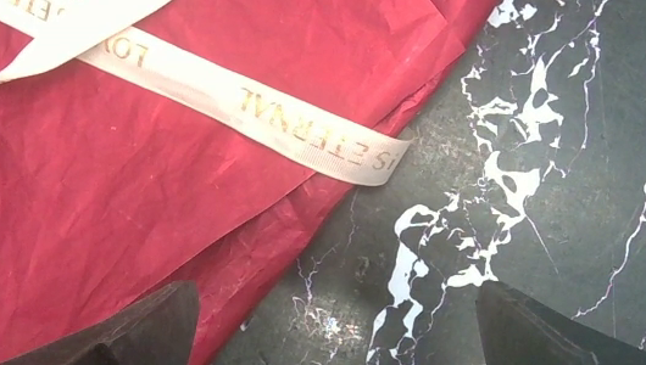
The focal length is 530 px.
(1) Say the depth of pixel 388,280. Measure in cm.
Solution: Maybe 25.9 cm.
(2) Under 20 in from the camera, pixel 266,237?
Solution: Yes.
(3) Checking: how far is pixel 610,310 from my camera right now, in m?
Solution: Around 0.244 m.
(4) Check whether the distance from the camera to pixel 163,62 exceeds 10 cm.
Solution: Yes.
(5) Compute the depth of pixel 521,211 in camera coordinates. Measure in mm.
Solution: About 252 mm.
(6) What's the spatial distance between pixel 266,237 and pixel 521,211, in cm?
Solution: Estimated: 12.3 cm.
